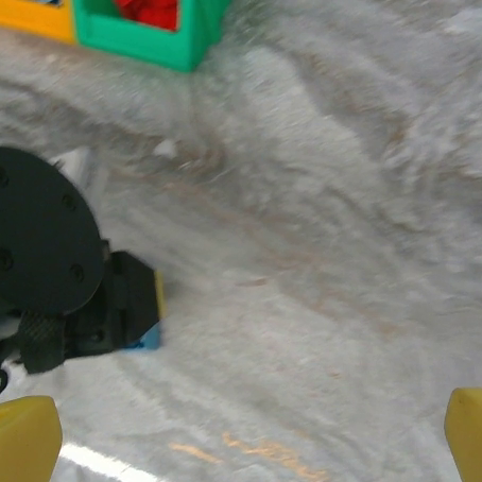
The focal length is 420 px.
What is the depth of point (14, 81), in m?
0.43
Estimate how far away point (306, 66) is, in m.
0.37
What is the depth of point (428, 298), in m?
0.30
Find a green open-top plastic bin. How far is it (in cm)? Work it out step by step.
Location: (178, 50)
Opposite edges: (78, 35), (220, 35)
Apparent span = 220 − 78 = 142 px
Actual span ≈ 13.0 cm
Distance from the camera = focal length × actual span / apparent span = 420 × 13.0 / 142 = 38.5 cm
